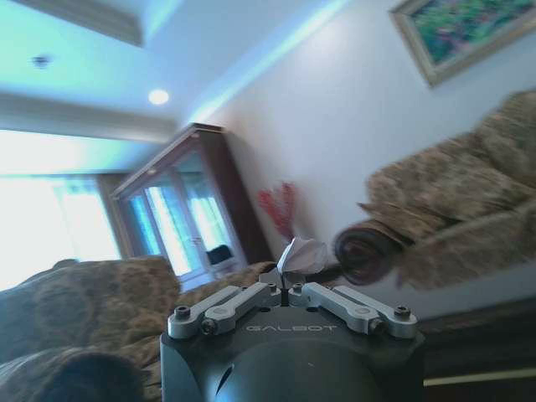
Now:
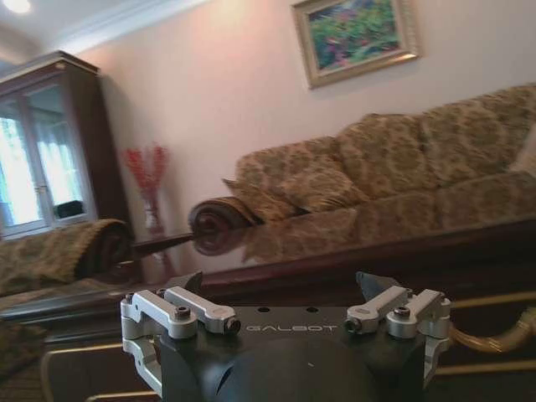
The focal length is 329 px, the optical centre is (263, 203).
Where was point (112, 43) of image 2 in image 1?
[229, 103]
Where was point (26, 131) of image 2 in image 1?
[178, 195]
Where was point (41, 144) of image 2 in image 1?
[190, 203]
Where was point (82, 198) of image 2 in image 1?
[228, 243]
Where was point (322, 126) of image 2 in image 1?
[453, 122]
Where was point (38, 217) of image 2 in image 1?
[198, 265]
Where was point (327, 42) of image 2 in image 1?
[439, 33]
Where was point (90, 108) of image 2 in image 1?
[222, 163]
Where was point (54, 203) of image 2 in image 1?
[207, 251]
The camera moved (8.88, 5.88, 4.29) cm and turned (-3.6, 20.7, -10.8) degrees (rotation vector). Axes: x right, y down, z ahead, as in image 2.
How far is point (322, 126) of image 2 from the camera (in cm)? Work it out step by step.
Same point in image 1: (453, 122)
Lens distortion: small
Without the rotation = (453, 122) rotated by (3.6, -20.7, 10.8) degrees = (331, 134)
Shift in x = 331 - 322 = 9 px, too small to triangulate
Depth: about 248.6 cm
